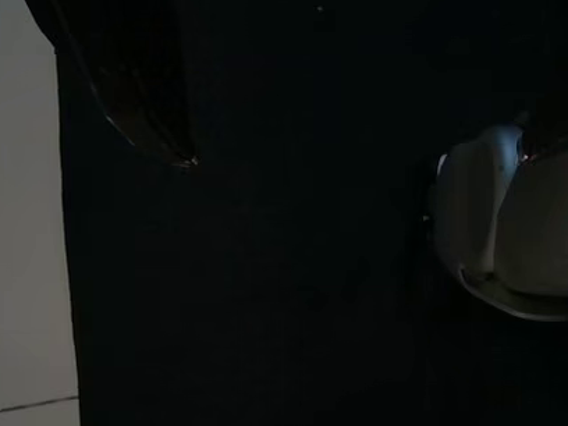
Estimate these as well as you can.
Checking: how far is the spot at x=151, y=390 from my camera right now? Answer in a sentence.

I'd estimate 19 in.

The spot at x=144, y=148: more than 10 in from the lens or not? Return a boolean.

false

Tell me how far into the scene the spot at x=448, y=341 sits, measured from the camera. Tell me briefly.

About 18 in from the camera.

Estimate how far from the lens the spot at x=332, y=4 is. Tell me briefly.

Somewhere near 22 in.

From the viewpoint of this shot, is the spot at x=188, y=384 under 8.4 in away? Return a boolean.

false

